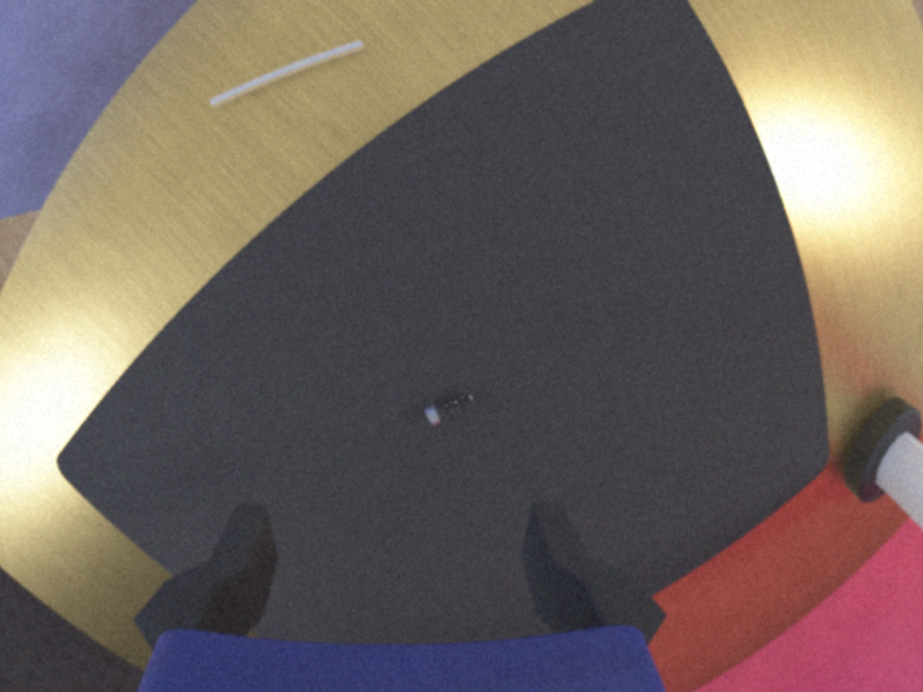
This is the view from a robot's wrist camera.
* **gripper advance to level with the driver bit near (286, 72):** 7.9 cm
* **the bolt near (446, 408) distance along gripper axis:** 7.4 cm
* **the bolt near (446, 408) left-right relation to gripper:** right
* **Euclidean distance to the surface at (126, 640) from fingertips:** 34.4 cm
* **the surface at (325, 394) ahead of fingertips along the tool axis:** 8.0 cm
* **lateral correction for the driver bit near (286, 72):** left by 4.2 cm
